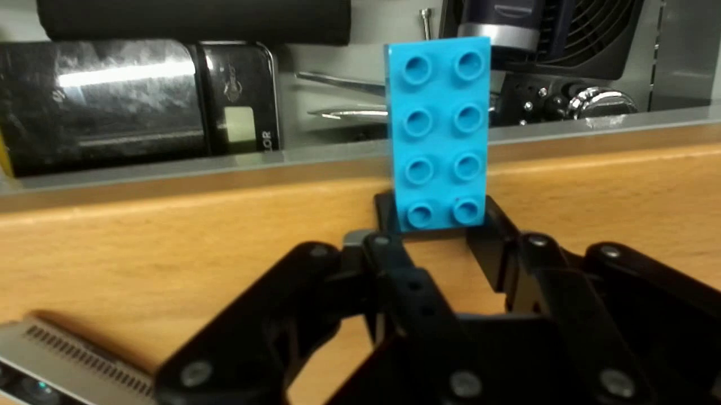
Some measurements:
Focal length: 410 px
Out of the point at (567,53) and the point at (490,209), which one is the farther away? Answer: The point at (567,53)
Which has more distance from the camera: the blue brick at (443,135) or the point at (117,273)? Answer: The point at (117,273)
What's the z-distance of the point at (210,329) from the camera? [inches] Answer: 3.5 inches
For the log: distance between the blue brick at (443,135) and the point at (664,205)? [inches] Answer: 4.2 inches
